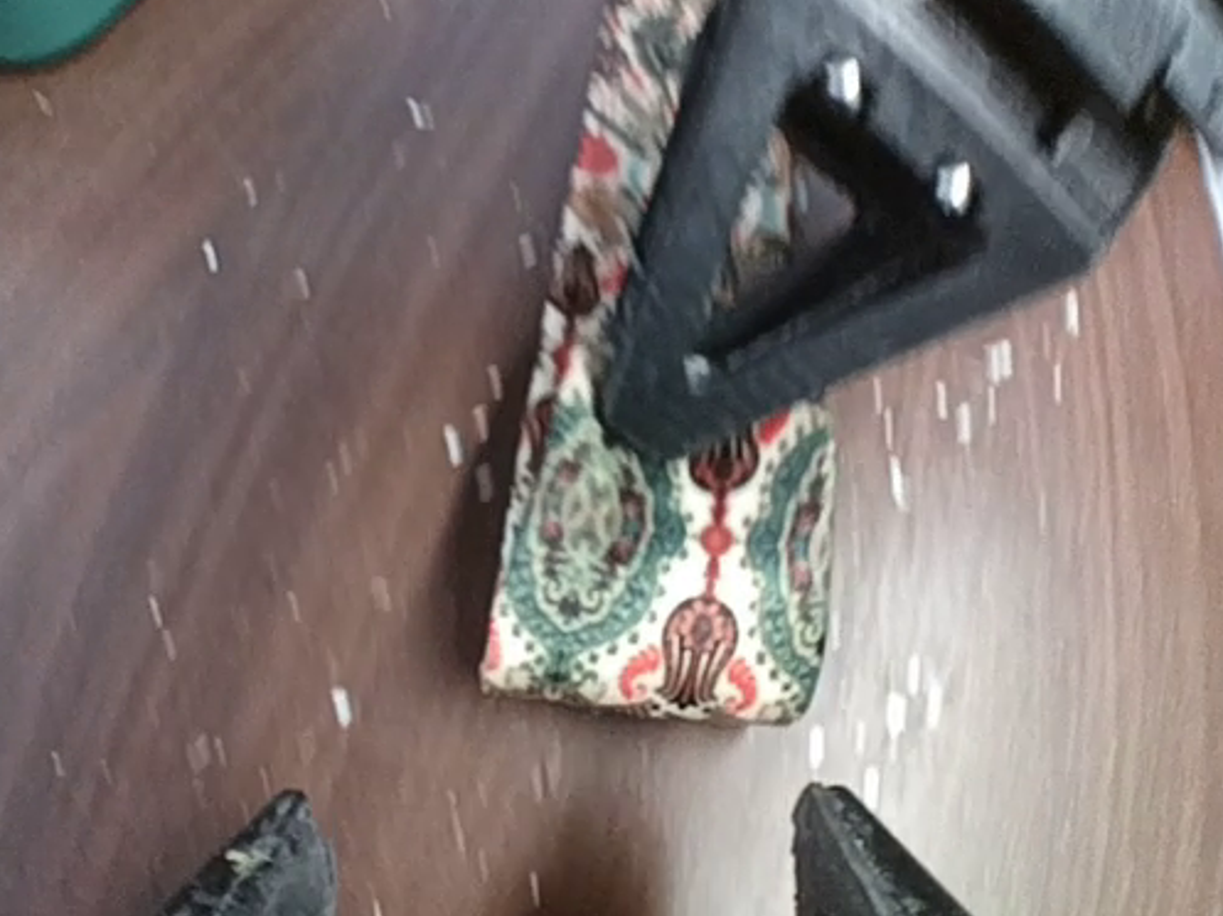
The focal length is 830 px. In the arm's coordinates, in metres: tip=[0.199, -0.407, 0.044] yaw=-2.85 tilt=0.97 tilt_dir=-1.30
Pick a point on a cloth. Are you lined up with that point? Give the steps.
Cloth: at (663, 587)
Going straight down, the gripper lands at: (556, 835)
Error right in the image ~ 0.016 m
Error up in the image ~ 0.036 m
Image right, in the arm's axes = (cos(yaw), sin(yaw)) = (cos(-2.85), sin(-2.85)) = (-0.958, -0.287)
Image up, in the arm's axes = (-sin(yaw), cos(yaw)) = (0.287, -0.958)
Move = error right * image right + error up * image up = 0.016 * (-0.958, -0.287) + 0.036 * (0.287, -0.958) = (-0.005, -0.039) m
Goal = tip + move = (0.199, -0.407) + (-0.005, -0.039) = (0.194, -0.446) m
Distance to move = sqrt((-0.005)**2 + (-0.039)**2) = 0.039 m
Lined up (within 0.02 m)? 0.039 >= 0.02, so no
